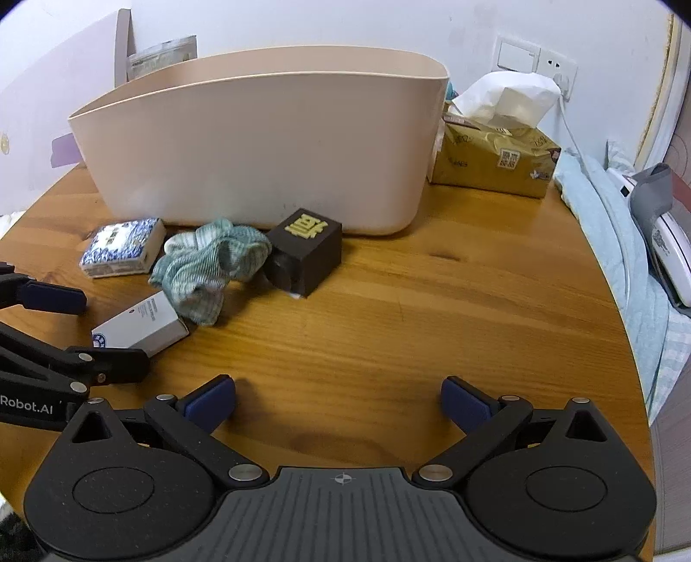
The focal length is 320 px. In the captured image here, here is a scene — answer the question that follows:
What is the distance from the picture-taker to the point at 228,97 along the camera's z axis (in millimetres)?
139

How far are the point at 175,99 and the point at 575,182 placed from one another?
1.386 ft

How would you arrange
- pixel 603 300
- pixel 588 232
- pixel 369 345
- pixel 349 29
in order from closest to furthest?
1. pixel 369 345
2. pixel 603 300
3. pixel 588 232
4. pixel 349 29

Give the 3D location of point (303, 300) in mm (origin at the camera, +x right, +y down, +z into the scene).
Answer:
(-23, -2, 191)

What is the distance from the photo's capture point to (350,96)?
5.43 inches

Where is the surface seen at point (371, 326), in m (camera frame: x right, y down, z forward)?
(0.017, 0.013, 0.180)

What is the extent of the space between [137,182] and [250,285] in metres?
0.12

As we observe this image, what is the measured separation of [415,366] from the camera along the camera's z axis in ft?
0.54

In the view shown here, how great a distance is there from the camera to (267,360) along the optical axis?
0.541 ft

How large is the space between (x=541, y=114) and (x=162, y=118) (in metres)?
0.34

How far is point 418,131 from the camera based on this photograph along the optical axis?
157 millimetres

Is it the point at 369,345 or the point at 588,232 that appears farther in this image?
the point at 588,232

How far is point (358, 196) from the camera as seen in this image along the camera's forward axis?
0.19m

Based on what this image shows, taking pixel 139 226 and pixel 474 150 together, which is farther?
pixel 474 150

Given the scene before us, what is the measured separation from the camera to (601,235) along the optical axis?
0.27 m

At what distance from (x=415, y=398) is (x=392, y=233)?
12.0 centimetres

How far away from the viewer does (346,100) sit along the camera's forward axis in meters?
0.14

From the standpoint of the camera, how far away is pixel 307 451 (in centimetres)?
13.5

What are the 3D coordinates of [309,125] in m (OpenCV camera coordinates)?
(-0.018, -0.095, 0.153)

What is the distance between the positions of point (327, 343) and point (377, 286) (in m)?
0.05

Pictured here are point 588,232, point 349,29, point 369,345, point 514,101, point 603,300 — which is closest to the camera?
point 369,345

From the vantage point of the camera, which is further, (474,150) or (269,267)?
(474,150)

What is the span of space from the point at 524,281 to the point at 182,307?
220 millimetres
